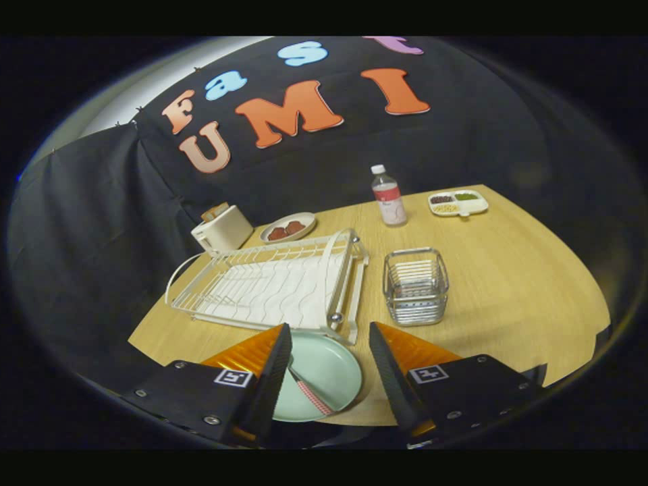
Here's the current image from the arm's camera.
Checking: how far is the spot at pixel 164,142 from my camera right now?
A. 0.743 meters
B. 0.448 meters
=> A. 0.743 meters
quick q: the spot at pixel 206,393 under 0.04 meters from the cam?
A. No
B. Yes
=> A. No
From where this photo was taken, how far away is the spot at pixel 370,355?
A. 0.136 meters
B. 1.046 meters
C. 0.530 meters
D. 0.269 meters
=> D. 0.269 meters
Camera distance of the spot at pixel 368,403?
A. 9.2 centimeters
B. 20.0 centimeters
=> B. 20.0 centimeters
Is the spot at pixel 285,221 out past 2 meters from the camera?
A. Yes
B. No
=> B. No
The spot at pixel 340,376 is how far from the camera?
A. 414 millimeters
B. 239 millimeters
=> B. 239 millimeters
